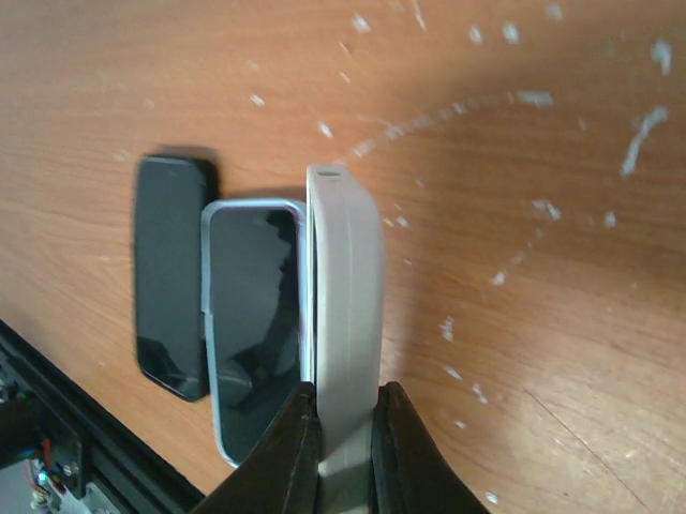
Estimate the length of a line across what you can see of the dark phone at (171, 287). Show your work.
Actual span ≈ 14.8 cm
Endpoints: (166, 387), (179, 158)
Apparent span = √((179 - 166)² + (387 - 158)²) = 229 px
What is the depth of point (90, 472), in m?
0.379
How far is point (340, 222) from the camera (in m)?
0.078
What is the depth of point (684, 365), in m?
0.124
